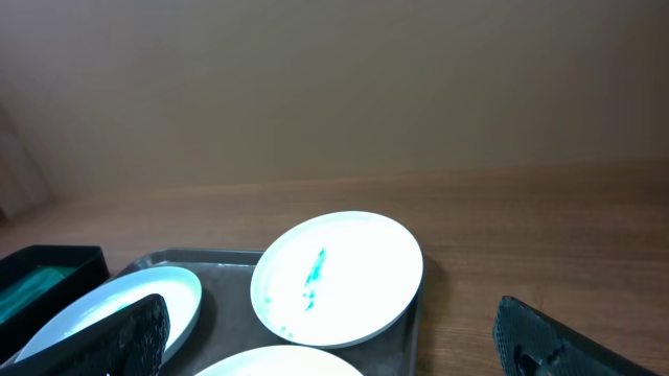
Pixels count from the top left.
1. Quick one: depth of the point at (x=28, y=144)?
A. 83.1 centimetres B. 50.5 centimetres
A.
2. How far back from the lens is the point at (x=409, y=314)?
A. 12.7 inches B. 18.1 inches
A.
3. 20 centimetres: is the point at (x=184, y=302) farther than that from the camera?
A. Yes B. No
A.
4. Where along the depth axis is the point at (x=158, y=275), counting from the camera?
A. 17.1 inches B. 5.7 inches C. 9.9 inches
A.
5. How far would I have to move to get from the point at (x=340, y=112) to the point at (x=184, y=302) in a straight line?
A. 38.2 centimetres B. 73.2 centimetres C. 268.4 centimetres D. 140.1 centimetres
A.
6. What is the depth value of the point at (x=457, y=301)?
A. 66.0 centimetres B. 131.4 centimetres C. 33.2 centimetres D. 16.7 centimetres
C.
